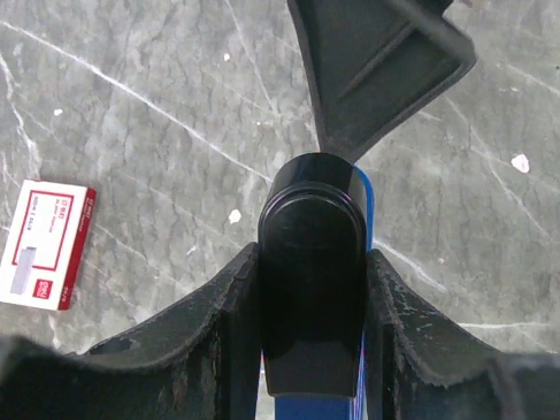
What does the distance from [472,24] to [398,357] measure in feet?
0.843

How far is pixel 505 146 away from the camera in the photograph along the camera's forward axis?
259 millimetres

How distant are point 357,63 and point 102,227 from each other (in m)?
0.185

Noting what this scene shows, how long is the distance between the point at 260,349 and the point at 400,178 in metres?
0.161

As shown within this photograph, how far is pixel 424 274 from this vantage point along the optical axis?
25.5cm

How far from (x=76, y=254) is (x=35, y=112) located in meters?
0.097

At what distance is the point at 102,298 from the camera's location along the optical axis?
28.7 centimetres

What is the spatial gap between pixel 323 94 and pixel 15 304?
208 mm

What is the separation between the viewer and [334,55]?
178mm

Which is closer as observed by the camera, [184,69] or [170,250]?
[170,250]

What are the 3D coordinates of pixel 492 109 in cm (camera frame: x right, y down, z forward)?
(11.9, -5.6, 26.5)

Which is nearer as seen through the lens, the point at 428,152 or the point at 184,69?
the point at 428,152

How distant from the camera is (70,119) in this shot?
1.030 ft

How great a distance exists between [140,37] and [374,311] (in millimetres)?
264

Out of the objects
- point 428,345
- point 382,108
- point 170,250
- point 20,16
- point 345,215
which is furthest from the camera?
point 20,16

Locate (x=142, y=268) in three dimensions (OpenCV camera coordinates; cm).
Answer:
(-7.5, 3.2, 28.6)

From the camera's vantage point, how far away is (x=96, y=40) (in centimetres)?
32.2

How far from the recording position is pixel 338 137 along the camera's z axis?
0.200 m

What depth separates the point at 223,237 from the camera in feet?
0.920

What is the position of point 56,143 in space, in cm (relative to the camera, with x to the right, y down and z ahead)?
(-13.2, -4.0, 31.2)

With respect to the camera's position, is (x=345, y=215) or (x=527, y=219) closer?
(x=345, y=215)

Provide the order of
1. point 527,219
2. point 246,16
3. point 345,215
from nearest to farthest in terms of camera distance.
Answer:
point 345,215, point 527,219, point 246,16

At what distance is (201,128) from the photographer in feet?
0.971
